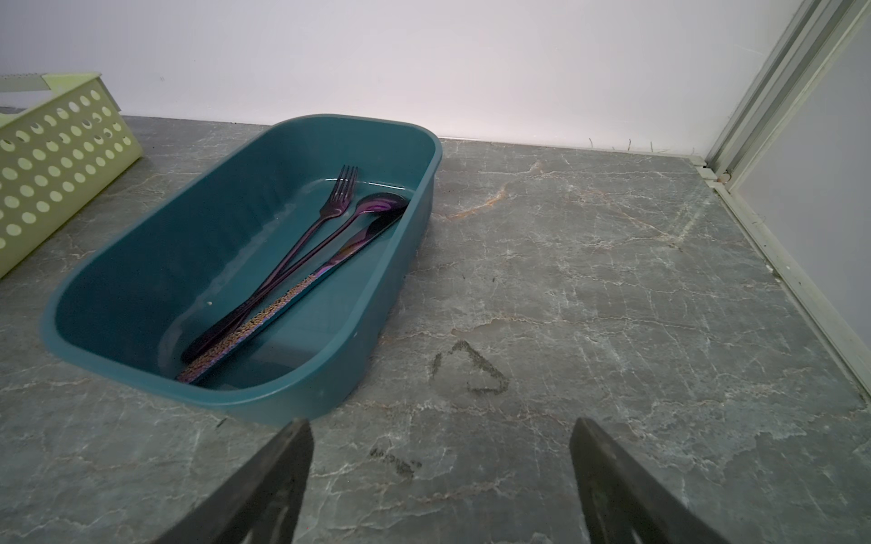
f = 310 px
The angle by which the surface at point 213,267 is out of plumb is 7 degrees.
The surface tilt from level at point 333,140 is 77 degrees.
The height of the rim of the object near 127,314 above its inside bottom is 0.06 metres.
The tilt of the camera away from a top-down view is 42 degrees.
